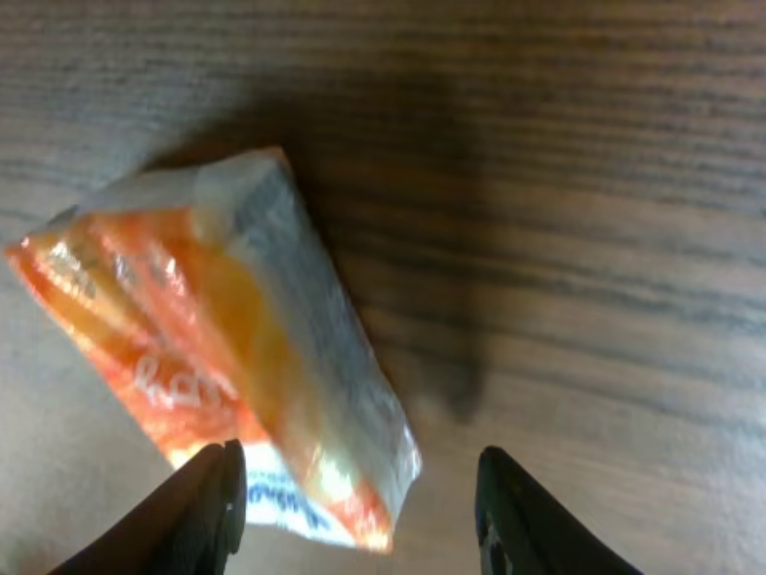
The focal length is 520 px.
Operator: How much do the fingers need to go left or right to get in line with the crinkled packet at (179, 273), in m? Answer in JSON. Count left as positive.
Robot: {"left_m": 0.024}
